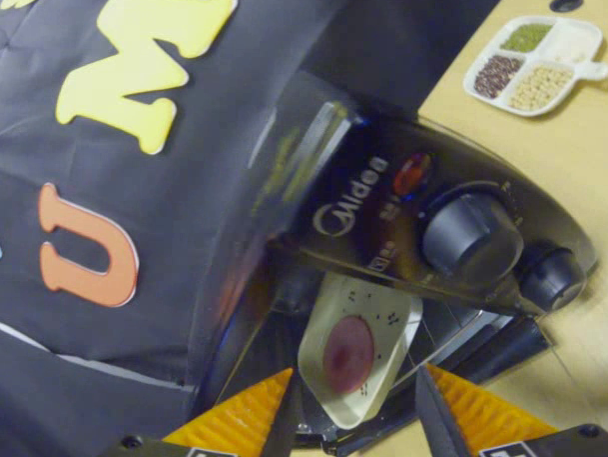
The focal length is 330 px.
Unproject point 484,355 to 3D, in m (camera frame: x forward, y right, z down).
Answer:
(0.186, 0.127, 0.103)

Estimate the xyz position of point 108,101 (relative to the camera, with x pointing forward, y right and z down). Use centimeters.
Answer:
(50.7, -40.4, -29.1)

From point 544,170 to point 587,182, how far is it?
1.88 inches

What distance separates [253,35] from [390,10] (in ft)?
0.793

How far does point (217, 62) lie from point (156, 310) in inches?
24.78

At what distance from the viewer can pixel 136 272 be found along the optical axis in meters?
0.661

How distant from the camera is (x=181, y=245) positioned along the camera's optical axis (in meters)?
0.644

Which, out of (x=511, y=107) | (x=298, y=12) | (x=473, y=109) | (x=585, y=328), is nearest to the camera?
(x=585, y=328)

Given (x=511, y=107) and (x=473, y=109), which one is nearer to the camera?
(x=511, y=107)

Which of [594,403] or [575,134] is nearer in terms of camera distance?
[594,403]

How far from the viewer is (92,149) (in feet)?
1.776

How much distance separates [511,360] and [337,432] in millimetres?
190

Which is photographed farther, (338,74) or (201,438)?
(338,74)

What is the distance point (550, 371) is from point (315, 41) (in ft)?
1.909

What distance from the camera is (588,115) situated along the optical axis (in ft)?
0.584

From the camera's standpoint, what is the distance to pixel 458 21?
412mm

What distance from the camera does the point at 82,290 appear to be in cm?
65.7

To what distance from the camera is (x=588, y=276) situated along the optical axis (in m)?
0.154

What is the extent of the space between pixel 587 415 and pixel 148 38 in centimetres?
82.0

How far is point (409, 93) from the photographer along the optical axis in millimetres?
502

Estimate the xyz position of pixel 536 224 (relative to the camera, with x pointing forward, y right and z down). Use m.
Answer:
(0.108, 0.096, -0.003)

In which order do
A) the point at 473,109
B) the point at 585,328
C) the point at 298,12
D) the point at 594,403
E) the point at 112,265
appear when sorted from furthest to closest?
the point at 112,265, the point at 298,12, the point at 473,109, the point at 585,328, the point at 594,403

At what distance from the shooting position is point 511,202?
101 millimetres
